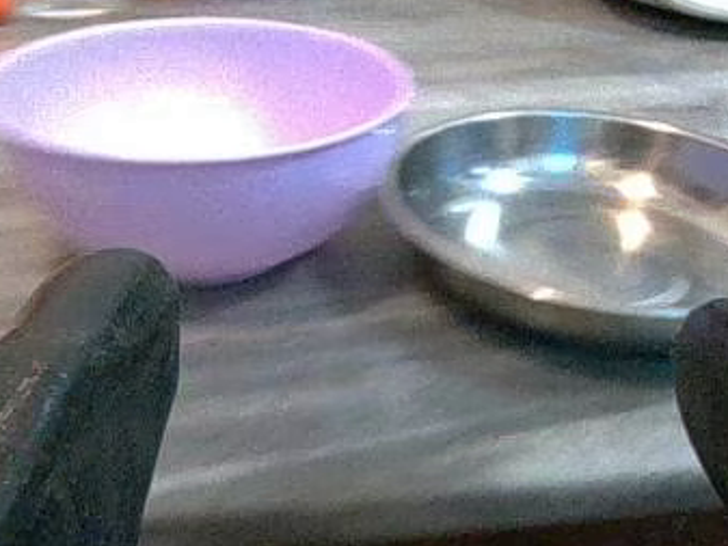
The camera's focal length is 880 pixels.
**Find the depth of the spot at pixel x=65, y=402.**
69 millimetres

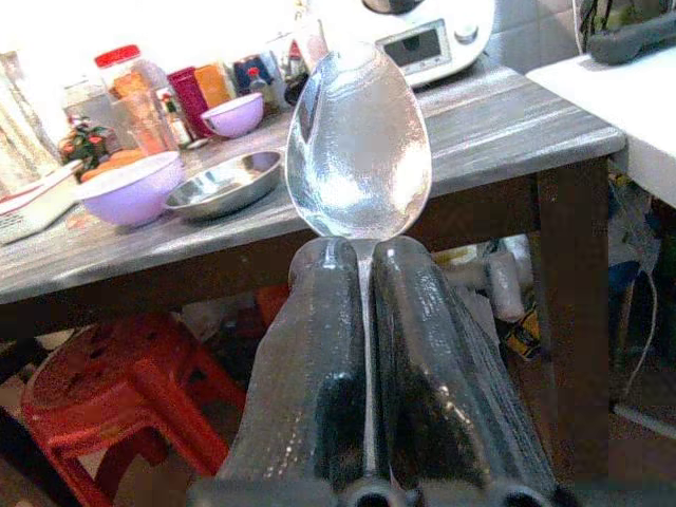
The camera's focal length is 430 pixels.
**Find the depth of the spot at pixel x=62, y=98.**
1038 millimetres

